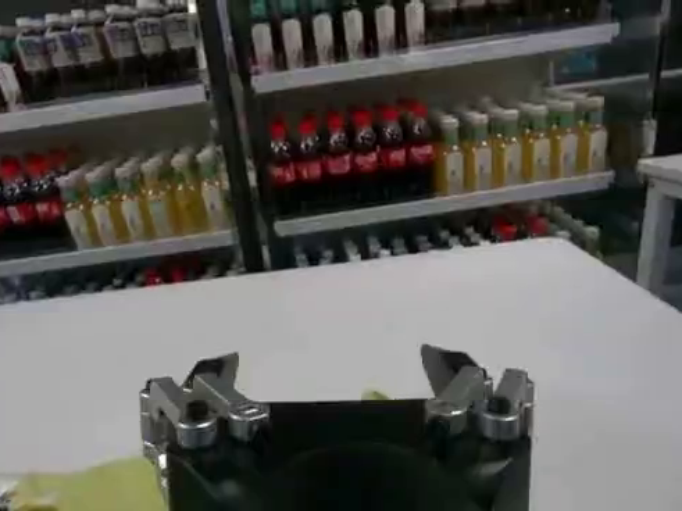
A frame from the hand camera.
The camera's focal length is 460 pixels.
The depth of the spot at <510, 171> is 120.2 centimeters.
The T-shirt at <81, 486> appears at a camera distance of 32.6 centimeters.
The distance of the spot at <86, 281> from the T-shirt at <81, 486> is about 121.1 centimeters.
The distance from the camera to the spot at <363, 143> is 116.9 centimeters.
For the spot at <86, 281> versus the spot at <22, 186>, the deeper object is the spot at <86, 281>.
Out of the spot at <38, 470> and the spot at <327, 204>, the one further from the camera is the spot at <327, 204>.
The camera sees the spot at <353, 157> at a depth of 117.9 centimeters.
